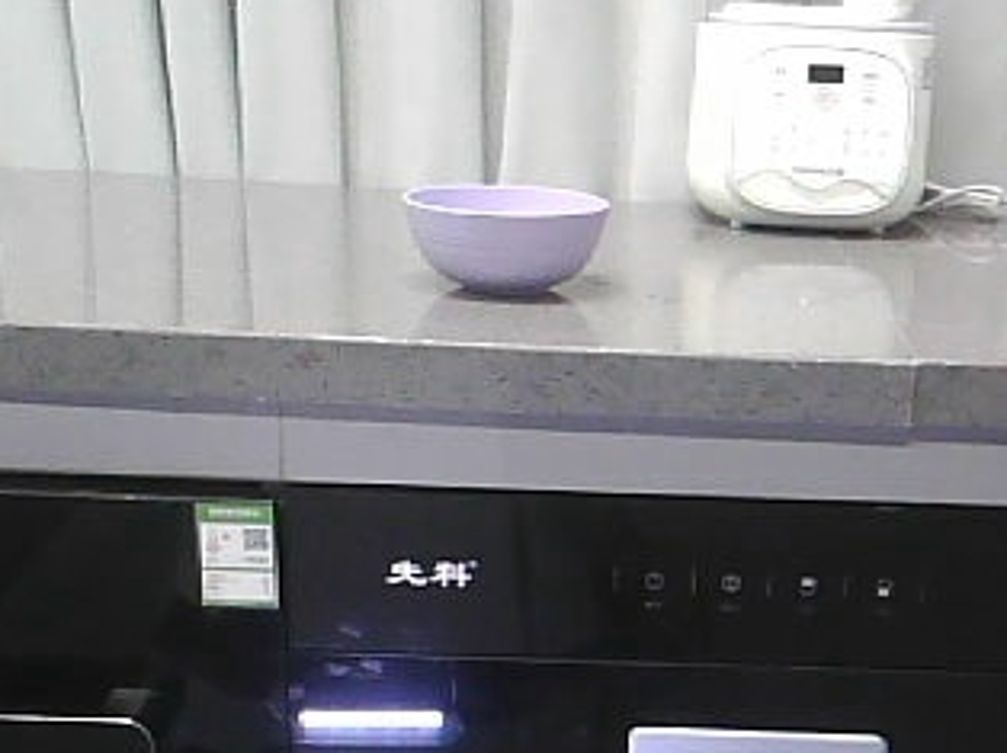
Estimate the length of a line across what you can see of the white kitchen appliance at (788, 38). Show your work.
Physical span ~ 18.8 cm
Opposite edges: (701, 34), (931, 47)
Span in the image = sqrt((931 - 701)**2 + (47 - 34)**2) = 230 px
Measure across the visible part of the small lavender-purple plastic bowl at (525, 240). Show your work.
Physical span ~ 11.5 cm
Opposite edges: (415, 240), (598, 240)
Span in the image = 598 - 415 = 183 px
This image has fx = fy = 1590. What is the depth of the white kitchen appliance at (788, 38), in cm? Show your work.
Distance = focal length * physical span / span in the image = 1590 * 18.8 / 230 = 130.0 cm
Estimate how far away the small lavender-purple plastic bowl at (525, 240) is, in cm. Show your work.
Distance = focal length * physical span / span in the image = 1590 * 11.5 / 183 = 99.9 cm
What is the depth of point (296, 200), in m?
1.371
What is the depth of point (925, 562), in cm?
96.8
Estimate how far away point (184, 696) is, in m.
0.976
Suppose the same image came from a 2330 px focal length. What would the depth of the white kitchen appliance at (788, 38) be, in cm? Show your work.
Distance = focal length * physical span / span in the image = 2330 * 18.8 / 230 = 190.5 cm
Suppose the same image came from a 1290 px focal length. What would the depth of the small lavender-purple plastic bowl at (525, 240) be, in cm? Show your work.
Distance = focal length * physical span / span in the image = 1290 * 11.5 / 183 = 81.1 cm
